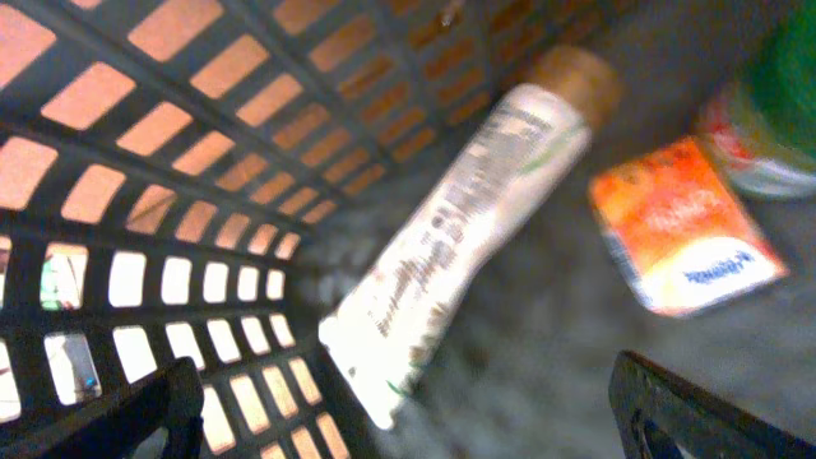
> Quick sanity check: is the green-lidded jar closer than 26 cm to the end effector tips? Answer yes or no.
Yes
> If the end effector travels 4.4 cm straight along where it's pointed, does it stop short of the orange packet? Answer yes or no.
Yes
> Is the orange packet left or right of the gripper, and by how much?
Right by 13.4 cm
